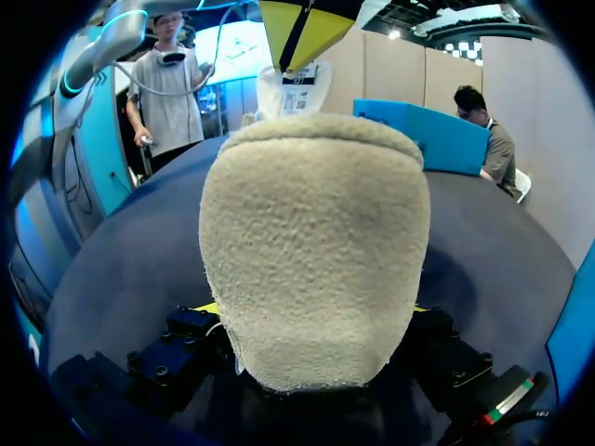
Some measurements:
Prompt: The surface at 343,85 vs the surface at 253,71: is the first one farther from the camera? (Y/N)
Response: Y.

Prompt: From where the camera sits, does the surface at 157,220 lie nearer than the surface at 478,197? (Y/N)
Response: Y.

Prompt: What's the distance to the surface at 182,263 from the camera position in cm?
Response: 16.4 cm.

